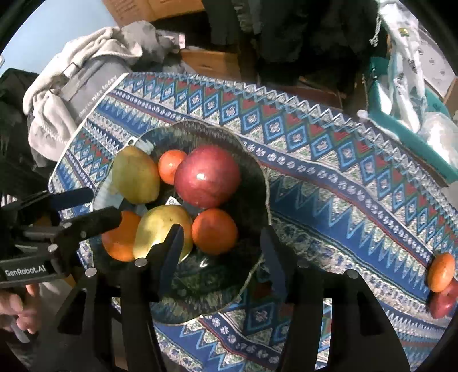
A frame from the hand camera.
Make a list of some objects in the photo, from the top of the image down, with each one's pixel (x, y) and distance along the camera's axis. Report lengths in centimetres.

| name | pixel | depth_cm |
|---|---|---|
| cardboard box | [216, 64] | 63.0 |
| red apple | [209, 175] | 16.2 |
| dark glass plate | [203, 284] | 18.2 |

